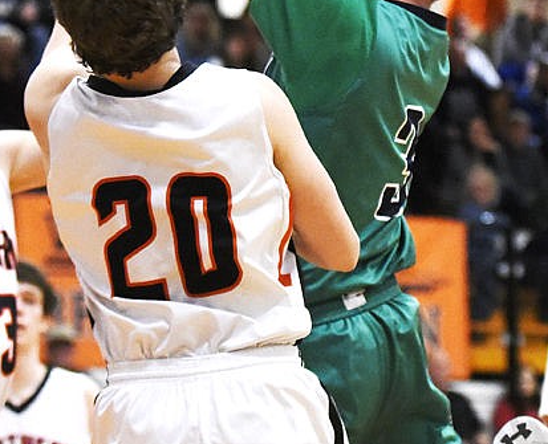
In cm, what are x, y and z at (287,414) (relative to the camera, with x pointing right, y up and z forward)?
(3, -38, 356)

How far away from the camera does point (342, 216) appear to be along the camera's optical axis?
377 centimetres

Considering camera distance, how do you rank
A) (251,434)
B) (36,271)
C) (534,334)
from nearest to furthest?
(251,434), (36,271), (534,334)

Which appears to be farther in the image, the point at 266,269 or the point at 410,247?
the point at 410,247

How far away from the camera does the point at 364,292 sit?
426 centimetres

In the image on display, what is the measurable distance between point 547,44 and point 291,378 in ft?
43.6

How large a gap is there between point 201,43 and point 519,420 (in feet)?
31.7

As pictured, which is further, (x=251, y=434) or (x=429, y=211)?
(x=429, y=211)

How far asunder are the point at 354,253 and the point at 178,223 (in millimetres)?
435

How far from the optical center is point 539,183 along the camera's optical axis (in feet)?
46.5

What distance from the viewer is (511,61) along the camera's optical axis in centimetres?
1612

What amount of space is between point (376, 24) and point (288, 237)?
0.57 meters

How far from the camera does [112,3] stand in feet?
11.5

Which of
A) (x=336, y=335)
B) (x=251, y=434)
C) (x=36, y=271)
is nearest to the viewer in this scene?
(x=251, y=434)

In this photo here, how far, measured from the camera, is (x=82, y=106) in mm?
3658

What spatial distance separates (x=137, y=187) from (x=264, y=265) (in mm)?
297

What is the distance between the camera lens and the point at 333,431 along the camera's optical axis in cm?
373

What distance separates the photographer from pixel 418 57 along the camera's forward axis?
13.7 feet

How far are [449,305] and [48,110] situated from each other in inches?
338

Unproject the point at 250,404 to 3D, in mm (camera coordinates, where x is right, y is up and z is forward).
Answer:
(-46, -356, 3531)

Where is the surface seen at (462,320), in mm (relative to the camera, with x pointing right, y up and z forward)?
(1279, -666, 12295)

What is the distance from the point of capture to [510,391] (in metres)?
11.8

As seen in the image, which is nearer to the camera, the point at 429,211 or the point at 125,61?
the point at 125,61
